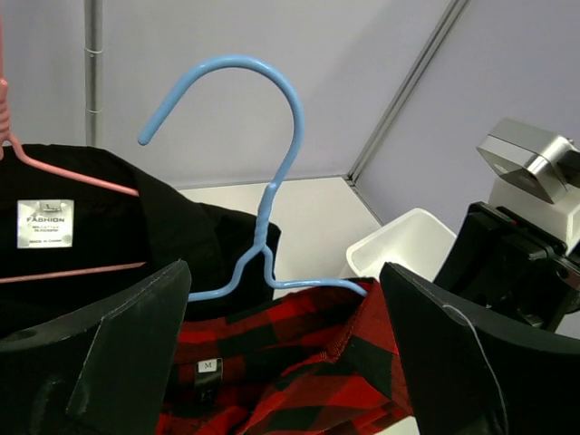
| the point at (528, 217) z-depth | 8 inches |
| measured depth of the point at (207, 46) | 25 inches |
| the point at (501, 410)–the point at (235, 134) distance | 32 inches |
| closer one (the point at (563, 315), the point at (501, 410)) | the point at (501, 410) |
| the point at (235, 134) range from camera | 33 inches |
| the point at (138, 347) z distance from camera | 4 inches |
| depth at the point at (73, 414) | 3 inches |
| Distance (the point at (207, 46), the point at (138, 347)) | 26 inches |
